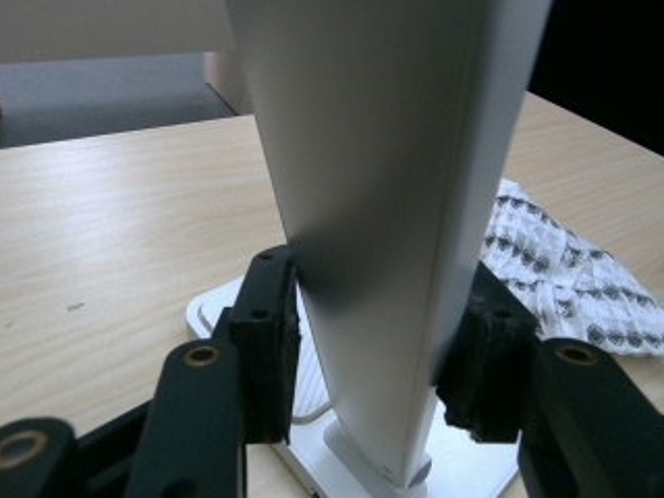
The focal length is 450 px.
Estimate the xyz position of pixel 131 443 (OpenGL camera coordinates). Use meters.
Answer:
(-0.030, -0.029, -0.066)

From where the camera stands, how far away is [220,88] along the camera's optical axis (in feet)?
6.67

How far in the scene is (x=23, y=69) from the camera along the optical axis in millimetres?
2050

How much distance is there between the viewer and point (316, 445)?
7.83 inches

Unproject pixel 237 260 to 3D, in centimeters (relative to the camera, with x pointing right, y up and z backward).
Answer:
(-6.4, -0.8, -30.7)

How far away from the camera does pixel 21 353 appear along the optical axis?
232mm

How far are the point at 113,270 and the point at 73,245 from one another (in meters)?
0.04

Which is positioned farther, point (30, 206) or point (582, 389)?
point (30, 206)

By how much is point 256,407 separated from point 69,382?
0.19m

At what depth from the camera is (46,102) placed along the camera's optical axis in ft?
6.01

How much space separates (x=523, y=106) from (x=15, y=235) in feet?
1.91

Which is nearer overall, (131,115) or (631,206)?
(631,206)

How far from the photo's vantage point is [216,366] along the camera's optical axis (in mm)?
66

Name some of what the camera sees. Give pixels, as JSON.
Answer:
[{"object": "sock", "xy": [573, 281]}]

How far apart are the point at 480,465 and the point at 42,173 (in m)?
0.37

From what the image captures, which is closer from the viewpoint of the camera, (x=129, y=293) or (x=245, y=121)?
(x=129, y=293)

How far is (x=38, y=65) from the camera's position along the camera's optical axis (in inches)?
82.73

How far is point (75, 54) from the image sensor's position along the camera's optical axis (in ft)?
4.44
